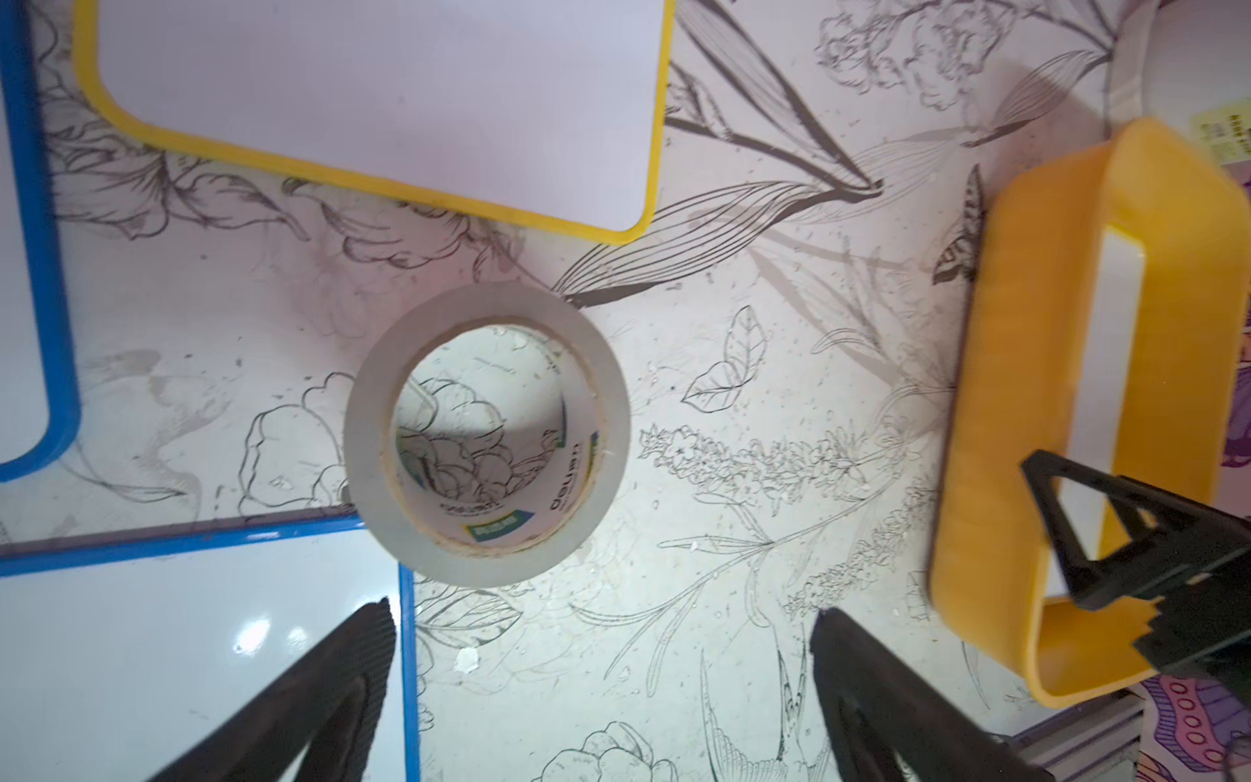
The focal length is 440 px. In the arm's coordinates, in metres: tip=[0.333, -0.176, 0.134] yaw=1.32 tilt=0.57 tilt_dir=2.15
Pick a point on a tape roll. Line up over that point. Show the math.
Tape roll: at (492, 541)
Going straight down, the gripper lands at: (502, 481)
Gap right in the picture ≈ -0.011 m
Gap up in the picture ≈ -0.010 m
Picture right, in the arm's axes = (cos(yaw), sin(yaw)) = (cos(1.32), sin(1.32)) = (0.248, 0.969)
Picture up, in the arm's axes = (-sin(yaw), cos(yaw)) = (-0.969, 0.248)
Move = gap right × picture right + gap up × picture up = -0.011 × (0.248, 0.969) + (-0.010) × (-0.969, 0.248) = (0.007, -0.013) m
Goal = tip + move = (0.333, -0.176) + (0.007, -0.013) = (0.340, -0.189) m
Distance to move = √(0.007² + (-0.013)²) = 0.015 m
Lined up before moving (within 0.02 m)? 0.015 < 0.02, so yes
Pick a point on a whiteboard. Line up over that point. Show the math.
Whiteboard: at (492, 101)
Going straight down, the gripper lands at: (502, 481)
Gap right in the picture ≈ -0.002 m
Gap up in the picture ≈ 0.161 m
Picture right, in the arm's axes = (cos(yaw), sin(yaw)) = (cos(1.32), sin(1.32)) = (0.248, 0.969)
Picture up, in the arm's axes = (-sin(yaw), cos(yaw)) = (-0.969, 0.248)
Move = gap right × picture right + gap up × picture up = -0.002 × (0.248, 0.969) + 0.161 × (-0.969, 0.248) = (-0.157, 0.038) m
Goal = tip + move = (0.333, -0.176) + (-0.157, 0.038) = (0.176, -0.138) m
Distance to move = √((-0.157)² + 0.038²) = 0.162 m
Lined up before moving (within 0.02 m)? 0.162 ≥ 0.02, so no
